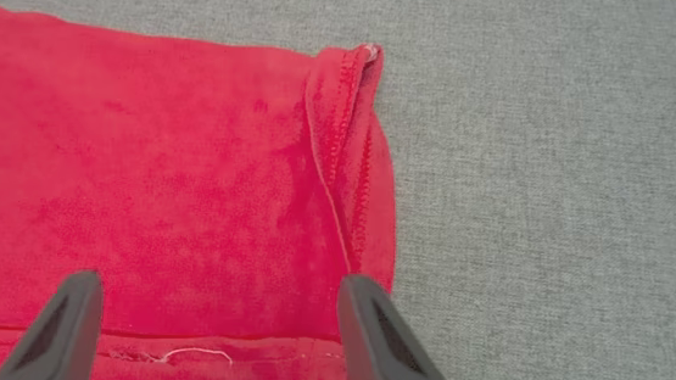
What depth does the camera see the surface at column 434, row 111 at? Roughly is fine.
around 0.26 m

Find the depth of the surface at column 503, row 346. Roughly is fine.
around 0.21 m

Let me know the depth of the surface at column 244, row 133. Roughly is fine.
around 0.24 m

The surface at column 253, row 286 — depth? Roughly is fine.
around 0.21 m

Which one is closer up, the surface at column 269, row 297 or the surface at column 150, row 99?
the surface at column 269, row 297

